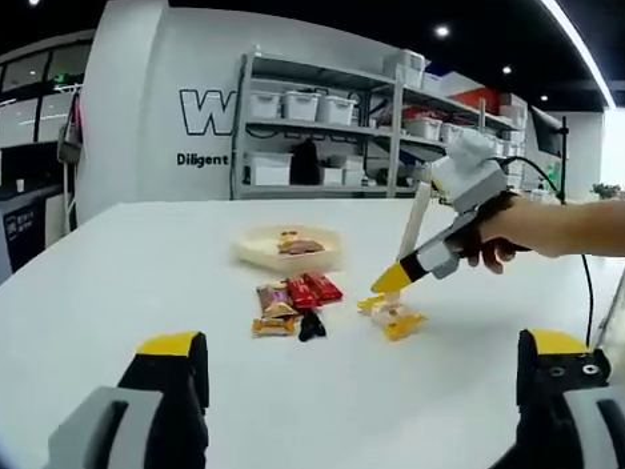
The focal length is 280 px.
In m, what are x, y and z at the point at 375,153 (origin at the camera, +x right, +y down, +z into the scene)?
(0.716, -0.940, 3.132)

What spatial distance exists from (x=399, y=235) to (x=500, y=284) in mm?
346

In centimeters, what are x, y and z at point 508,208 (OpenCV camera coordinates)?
(19.7, -2.4, 23.5)

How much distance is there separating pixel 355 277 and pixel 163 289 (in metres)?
0.297

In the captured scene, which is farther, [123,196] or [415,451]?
[123,196]

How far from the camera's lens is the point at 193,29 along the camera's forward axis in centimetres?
214.6

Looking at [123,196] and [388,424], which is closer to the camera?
[388,424]

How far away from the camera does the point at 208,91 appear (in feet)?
7.932

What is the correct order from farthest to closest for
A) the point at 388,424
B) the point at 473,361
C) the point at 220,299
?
the point at 220,299 → the point at 473,361 → the point at 388,424

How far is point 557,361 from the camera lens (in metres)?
0.062

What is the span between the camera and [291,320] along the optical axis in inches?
12.06

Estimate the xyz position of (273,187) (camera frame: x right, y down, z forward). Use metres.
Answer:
(-0.339, -0.401, 2.398)

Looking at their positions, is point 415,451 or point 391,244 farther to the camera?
point 391,244

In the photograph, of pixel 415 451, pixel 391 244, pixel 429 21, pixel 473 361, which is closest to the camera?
pixel 415 451

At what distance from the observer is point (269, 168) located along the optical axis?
243.1cm

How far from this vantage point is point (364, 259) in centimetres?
53.1

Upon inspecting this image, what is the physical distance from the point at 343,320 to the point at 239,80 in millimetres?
2851

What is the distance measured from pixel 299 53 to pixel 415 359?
10.469 ft

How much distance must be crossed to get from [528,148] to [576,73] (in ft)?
5.769

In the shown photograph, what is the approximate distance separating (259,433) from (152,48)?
3149 millimetres

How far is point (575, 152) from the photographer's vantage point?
10.180ft

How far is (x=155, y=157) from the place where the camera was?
238.4cm

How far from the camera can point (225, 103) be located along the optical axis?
8.272 feet
